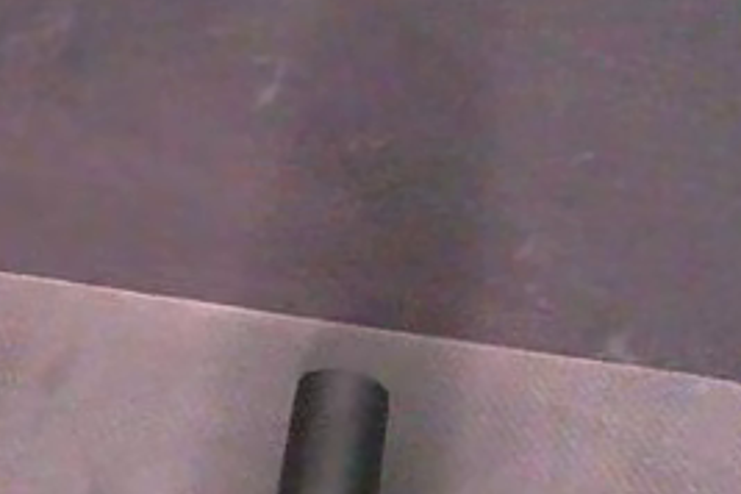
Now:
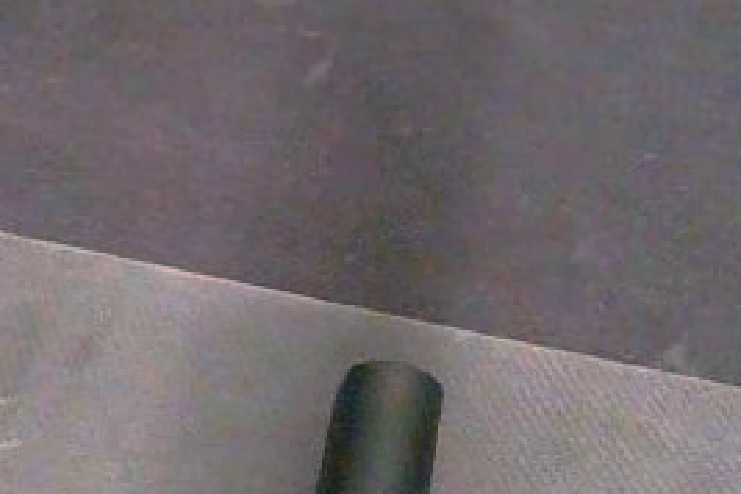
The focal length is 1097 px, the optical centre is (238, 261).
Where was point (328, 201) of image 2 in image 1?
[282, 219]
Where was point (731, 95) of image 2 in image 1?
[665, 93]
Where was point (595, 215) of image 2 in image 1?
[537, 216]
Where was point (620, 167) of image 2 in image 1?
[560, 169]
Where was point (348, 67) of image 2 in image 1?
[297, 90]
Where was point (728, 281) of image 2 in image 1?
[666, 272]
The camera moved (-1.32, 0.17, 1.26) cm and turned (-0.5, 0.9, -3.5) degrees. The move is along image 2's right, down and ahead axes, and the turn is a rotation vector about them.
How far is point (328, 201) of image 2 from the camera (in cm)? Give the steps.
In image 1: (282, 219)
Lens distortion: small
Without the rotation = (282, 219) rotated by (0.5, -0.9, 3.5) degrees = (268, 212)
Disparity in x = 268 − 328 = -60 px
Pixels from centre = 268 − 238 = 30 px
Depth = (focal length × move right − pixels from centre × move ahead) ÷ disparity = (1097 × (-1.32) − 30 × 1.26) ÷ (-60) = (-1448.04 − 37.8) ÷ (-60) = -1485.84 ÷ (-60) = 24.8 cm
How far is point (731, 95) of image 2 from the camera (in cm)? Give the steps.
In image 1: (665, 93)
Lens distortion: small
Without the rotation = (665, 93) rotated by (0.5, -0.9, 3.5) degrees = (655, 110)
Disparity in x = 655 − 731 = -76 px
Pixels from centre = 655 − 238 = 417 px
Depth = (focal length × move right − pixels from centre × move ahead) ÷ disparity = (1097 × (-1.32) − 417 × 1.26) ÷ (-76) = (-1448.04 − 525.42) ÷ (-76) = -1973.46 ÷ (-76) = 26.0 cm
